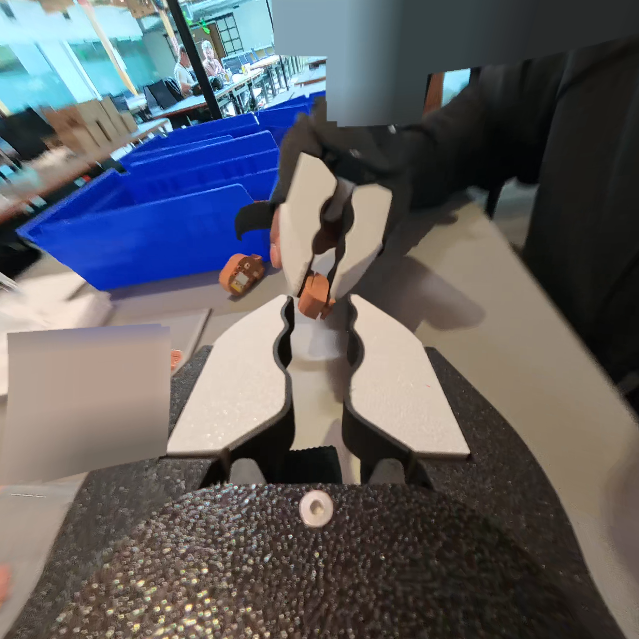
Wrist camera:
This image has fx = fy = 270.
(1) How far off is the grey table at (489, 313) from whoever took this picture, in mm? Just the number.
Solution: 231
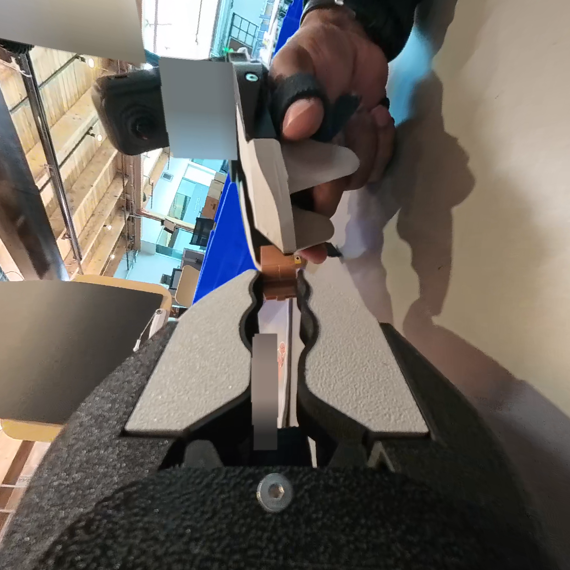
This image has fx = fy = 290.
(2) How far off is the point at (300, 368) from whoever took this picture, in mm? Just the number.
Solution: 76
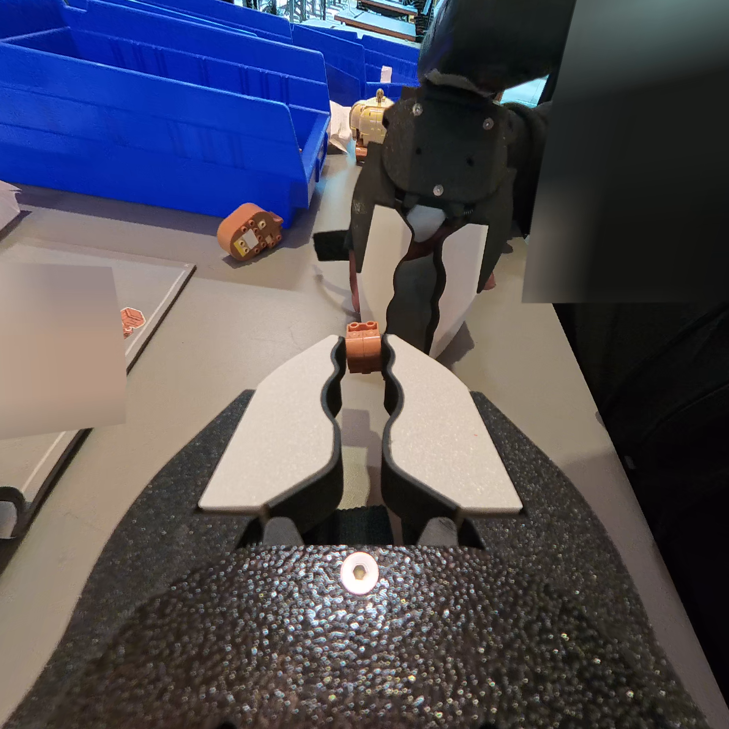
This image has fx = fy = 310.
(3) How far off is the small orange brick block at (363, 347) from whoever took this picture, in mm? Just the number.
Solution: 138
